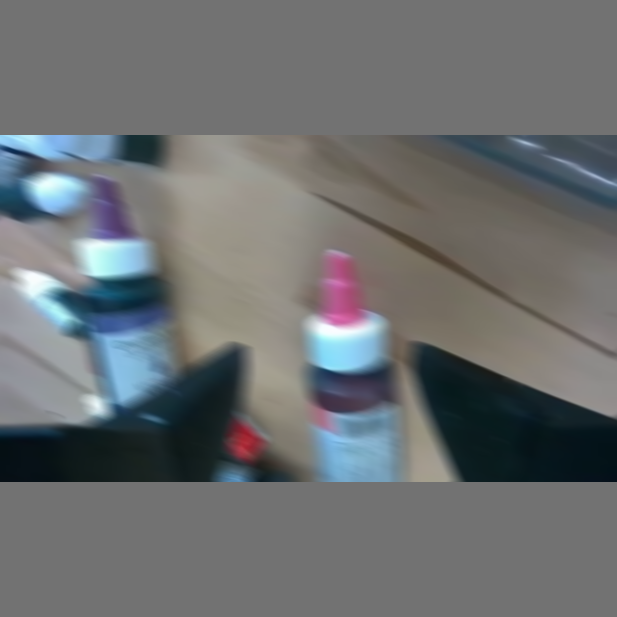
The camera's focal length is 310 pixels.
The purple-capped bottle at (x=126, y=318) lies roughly 93mm from the fingertips.
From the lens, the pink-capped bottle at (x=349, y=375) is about 116mm away.
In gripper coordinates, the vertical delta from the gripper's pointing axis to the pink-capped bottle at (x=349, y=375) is 8mm down.
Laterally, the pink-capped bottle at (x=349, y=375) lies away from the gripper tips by 5mm to the right.
